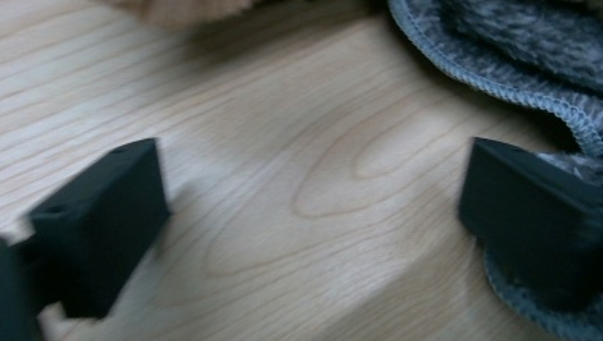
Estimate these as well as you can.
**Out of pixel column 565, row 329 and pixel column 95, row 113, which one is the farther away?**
Pixel column 95, row 113.

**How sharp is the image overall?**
Somewhat blurry and grainy

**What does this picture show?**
Two dark gripper fingers are held open over a pale wooden surface, with fluffy grey fabric with stitched edges on the right and part of something brown at the top.

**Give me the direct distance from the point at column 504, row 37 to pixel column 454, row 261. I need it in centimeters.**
7.2 centimeters.

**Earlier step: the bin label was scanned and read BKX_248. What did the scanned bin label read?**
BKX_248

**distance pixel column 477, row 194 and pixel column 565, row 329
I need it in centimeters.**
3.2 centimeters.

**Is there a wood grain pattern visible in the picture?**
Yes, a wood grain pattern is visible.

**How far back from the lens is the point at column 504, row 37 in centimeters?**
10.5 centimeters.

